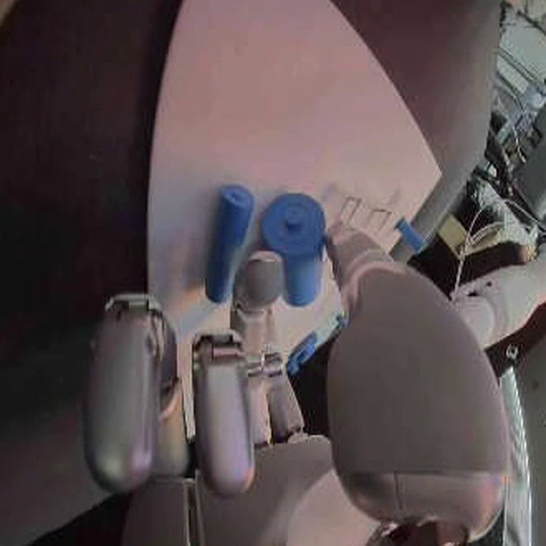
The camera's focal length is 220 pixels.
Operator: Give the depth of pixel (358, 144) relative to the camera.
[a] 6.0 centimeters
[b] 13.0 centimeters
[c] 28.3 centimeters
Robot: b
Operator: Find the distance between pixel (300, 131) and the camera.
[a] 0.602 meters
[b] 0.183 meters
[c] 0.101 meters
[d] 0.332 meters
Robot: c
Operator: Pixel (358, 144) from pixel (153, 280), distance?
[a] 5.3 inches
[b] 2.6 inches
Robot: a
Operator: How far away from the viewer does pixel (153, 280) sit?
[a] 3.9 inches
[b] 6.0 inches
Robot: a
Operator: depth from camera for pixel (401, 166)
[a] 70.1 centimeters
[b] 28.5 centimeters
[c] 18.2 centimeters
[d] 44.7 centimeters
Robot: c
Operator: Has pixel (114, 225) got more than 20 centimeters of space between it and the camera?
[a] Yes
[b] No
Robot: b
